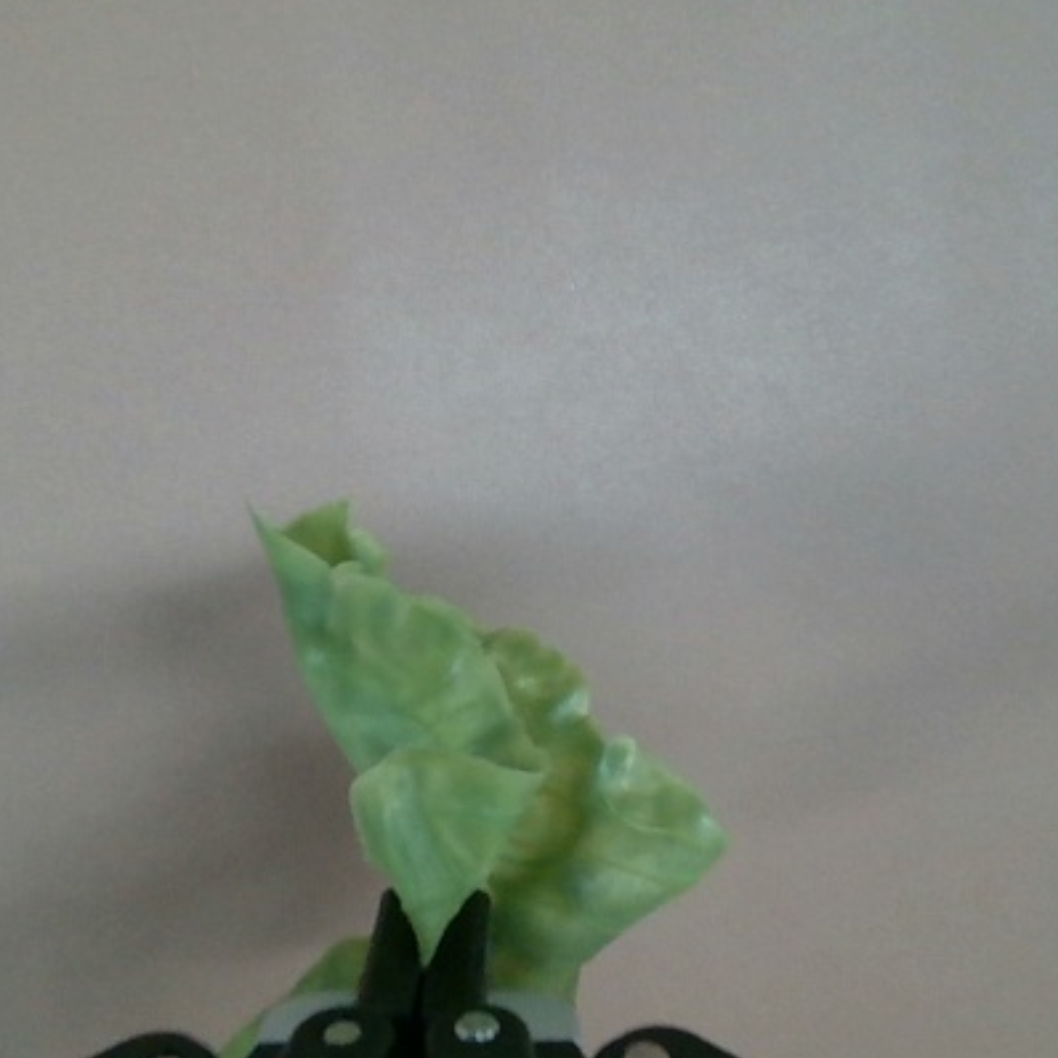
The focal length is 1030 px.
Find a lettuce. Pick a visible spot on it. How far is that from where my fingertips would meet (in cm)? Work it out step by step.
Where the fingertips would meet: pixel (436, 942), depth ≈ 16.4 cm
Lettuce: pixel (493, 788), depth ≈ 14.2 cm
Forward = object depth - fingertip depth = 14.2 - 16.4 = -2.2 cm
Right of the fingertips ≈ 0.9 cm
Down from the fingertips ≈ -2.9 cm
Straight-line distance = √(forward² + right² + down²) = √((-2.2)² + 0.9² + (-2.9)²) = 3.7 cm
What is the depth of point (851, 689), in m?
0.329
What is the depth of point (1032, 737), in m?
0.337
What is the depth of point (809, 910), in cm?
33.2
